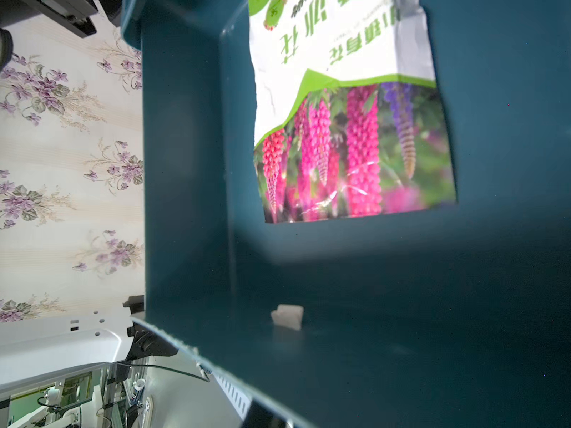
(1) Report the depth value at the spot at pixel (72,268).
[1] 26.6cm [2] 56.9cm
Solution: 2
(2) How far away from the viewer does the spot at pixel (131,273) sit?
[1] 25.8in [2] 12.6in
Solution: 1
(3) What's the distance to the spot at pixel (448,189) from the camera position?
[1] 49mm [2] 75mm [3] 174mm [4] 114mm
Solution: 2
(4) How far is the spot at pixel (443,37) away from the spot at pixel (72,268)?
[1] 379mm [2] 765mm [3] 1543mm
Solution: 2
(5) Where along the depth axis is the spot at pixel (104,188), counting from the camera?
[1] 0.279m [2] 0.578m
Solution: 2
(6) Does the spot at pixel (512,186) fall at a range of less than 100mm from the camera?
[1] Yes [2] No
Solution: 1
